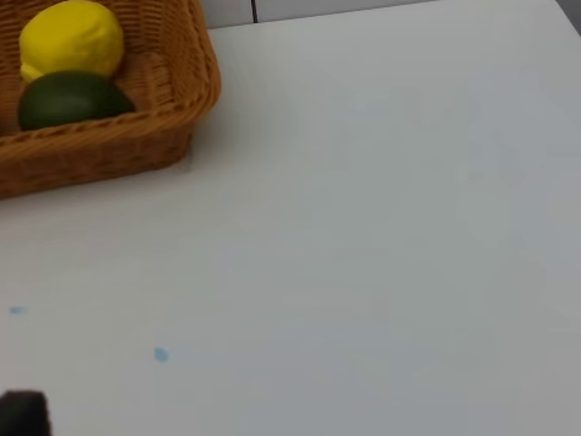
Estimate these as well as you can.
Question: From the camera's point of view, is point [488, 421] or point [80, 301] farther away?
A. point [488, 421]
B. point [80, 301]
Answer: B.

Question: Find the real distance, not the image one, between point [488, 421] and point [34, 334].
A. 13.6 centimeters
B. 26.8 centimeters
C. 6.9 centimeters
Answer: B.

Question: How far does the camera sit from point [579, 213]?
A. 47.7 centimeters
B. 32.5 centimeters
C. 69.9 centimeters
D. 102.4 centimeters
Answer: A.

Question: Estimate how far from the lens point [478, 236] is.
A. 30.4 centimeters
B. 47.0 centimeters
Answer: B.

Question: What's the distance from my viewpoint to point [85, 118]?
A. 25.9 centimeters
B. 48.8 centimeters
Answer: B.

